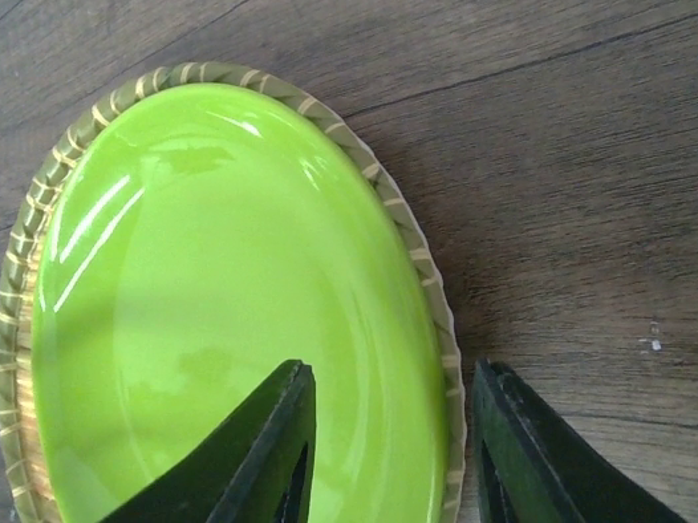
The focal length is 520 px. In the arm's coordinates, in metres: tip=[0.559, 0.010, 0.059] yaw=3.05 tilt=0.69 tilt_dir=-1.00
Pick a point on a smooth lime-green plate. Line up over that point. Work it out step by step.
Smooth lime-green plate: pixel (219, 244)
Going straight down, the gripper lands at: (429, 373)
Offset right in the picture ≈ -0.071 m
Offset up in the picture ≈ 0.028 m
Picture right, in the arm's axes = (cos(yaw), sin(yaw)) = (cos(3.05), sin(3.05)) = (-0.996, 0.091)
Picture up, in the arm's axes = (-sin(yaw), cos(yaw)) = (-0.091, -0.996)
Move = offset right × picture right + offset up × picture up = -0.071 × (-0.996, 0.091) + 0.028 × (-0.091, -0.996) = (0.068, -0.034) m
New position = tip + move = (0.559, 0.010) + (0.068, -0.034) = (0.627, -0.024) m
Length of the move = √(0.068² + (-0.034)²) = 0.076 m
Lined up before the move (within 0.02 m)? 0.076 ≥ 0.02, so no
